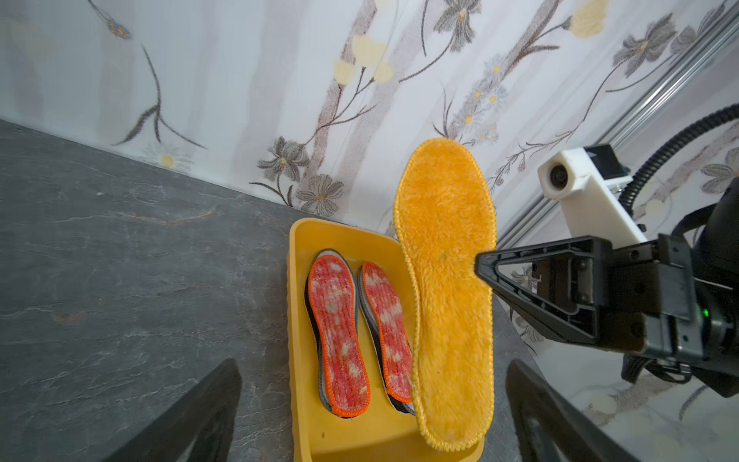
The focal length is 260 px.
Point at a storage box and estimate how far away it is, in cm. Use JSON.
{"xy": [381, 435], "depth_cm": 32.2}
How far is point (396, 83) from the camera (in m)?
0.49
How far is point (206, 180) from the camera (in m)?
0.50
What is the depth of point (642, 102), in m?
0.61
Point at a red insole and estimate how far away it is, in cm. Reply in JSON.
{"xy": [332, 294], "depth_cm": 40.0}
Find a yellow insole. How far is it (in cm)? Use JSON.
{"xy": [445, 212], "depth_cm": 20.2}
